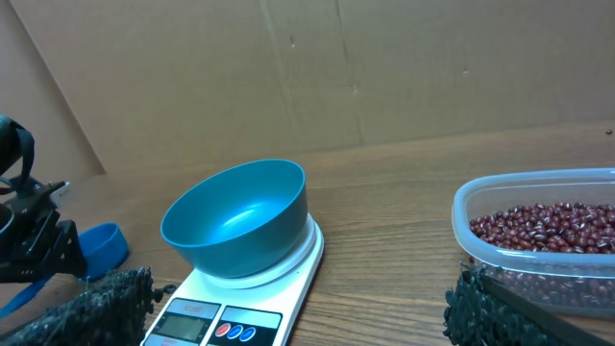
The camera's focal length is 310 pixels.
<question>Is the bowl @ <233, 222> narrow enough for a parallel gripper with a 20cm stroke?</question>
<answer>yep</answer>
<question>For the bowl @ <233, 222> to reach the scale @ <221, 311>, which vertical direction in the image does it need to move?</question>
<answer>down</answer>
